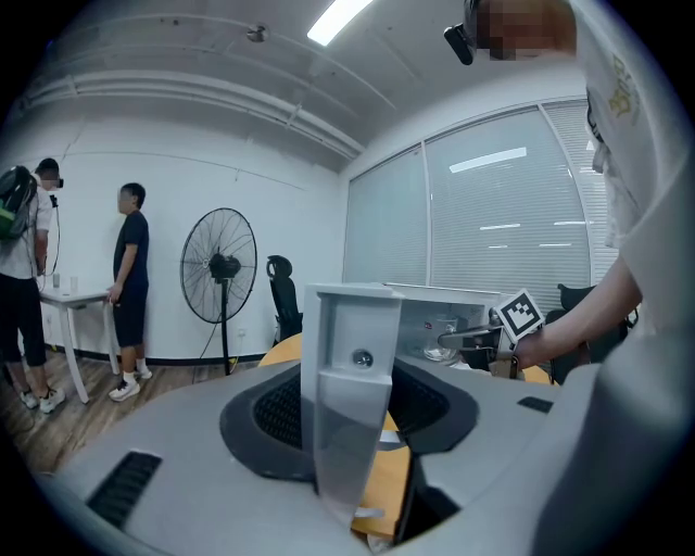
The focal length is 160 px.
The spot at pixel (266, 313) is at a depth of 1.6 m.
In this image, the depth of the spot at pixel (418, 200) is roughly 1.3 m.
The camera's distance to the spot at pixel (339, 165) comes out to 2.2 m.
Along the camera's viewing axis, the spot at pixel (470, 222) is 0.9 m out.
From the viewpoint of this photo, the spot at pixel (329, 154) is 2.1 m away.
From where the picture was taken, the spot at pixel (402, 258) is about 1.3 m away.
